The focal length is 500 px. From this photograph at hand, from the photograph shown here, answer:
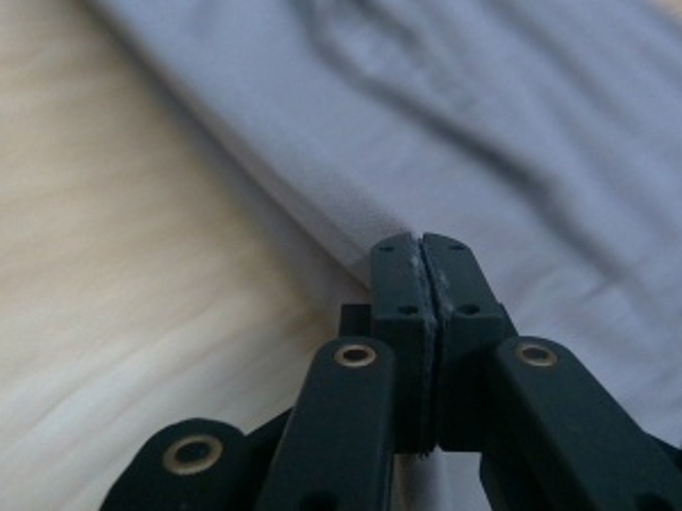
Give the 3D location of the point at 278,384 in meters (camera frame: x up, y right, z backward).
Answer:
(-0.039, -0.019, -0.150)

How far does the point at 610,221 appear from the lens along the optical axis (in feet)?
0.649

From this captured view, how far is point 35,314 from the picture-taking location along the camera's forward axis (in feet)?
0.510

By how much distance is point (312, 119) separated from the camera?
0.702ft

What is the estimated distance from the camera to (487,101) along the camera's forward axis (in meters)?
0.232

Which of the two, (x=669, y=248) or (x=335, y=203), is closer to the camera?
(x=335, y=203)

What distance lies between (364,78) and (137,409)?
168 millimetres

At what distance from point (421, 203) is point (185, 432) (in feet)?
0.496

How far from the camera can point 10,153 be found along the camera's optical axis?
189mm

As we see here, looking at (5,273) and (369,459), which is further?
(5,273)

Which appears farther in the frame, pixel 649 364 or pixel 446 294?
pixel 649 364

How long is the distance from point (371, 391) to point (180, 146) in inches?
6.39

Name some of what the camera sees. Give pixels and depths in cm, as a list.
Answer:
- grey fabric (574, 160): 21.8 cm

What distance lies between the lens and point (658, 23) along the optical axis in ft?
0.980

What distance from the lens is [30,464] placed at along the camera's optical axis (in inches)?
5.22

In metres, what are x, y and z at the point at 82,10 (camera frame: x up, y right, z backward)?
(0.117, -0.122, -0.242)

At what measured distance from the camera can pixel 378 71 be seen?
23.2 centimetres

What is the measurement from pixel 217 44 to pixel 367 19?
0.078 metres
